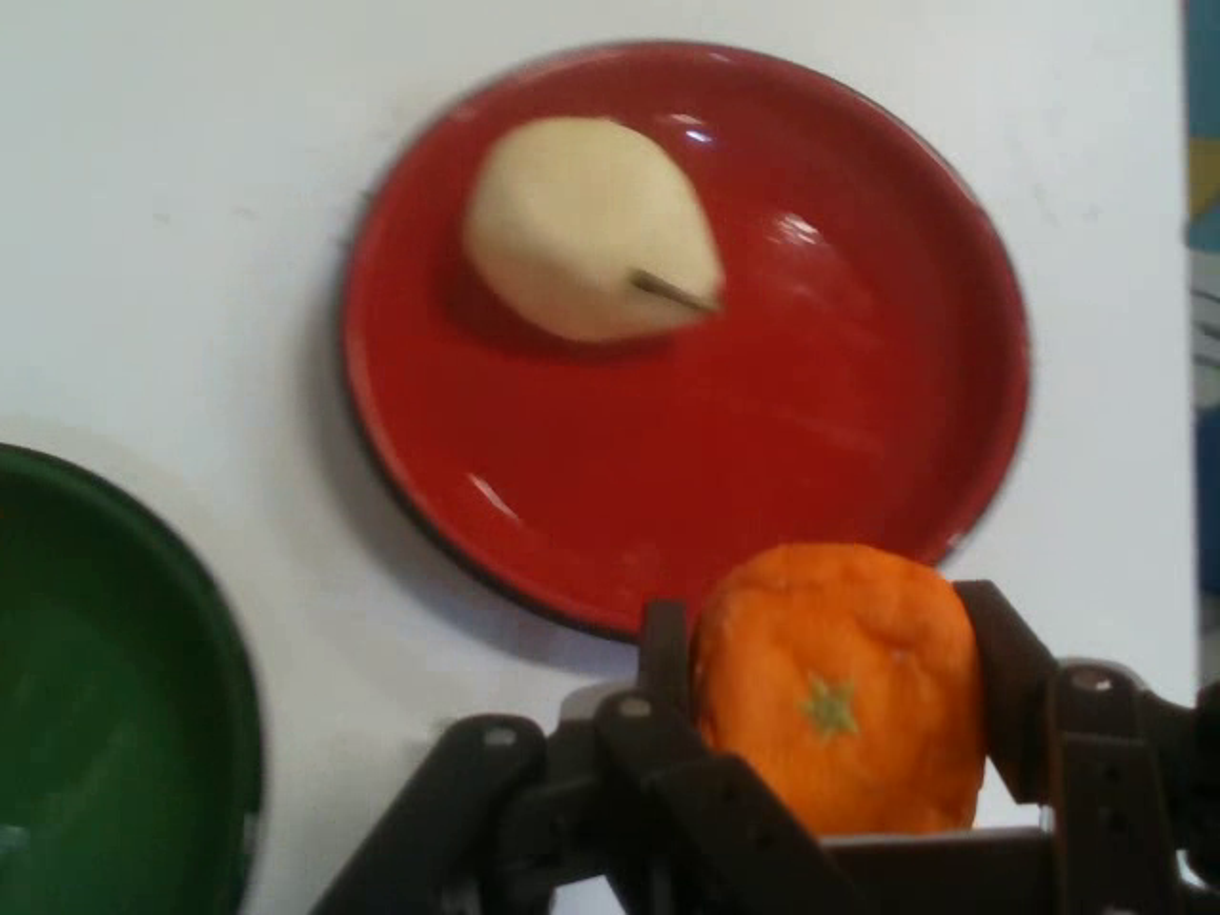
The pale yellow pear-like fruit near (584, 227) measures 8.3 cm across.
The red plate near (837, 422) has a depth from the camera of 42.5 cm.
Of the orange fruit near (837, 687) and the green plate near (117, 647), the one nearer the lens is the orange fruit.
